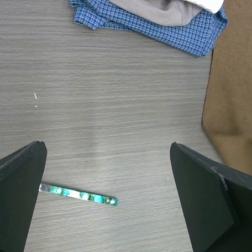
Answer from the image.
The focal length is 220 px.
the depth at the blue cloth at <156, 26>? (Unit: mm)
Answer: I'd estimate 398 mm.
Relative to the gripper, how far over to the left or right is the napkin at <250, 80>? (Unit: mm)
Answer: It's 302 mm to the right.
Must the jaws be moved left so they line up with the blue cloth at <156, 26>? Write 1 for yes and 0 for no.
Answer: 0
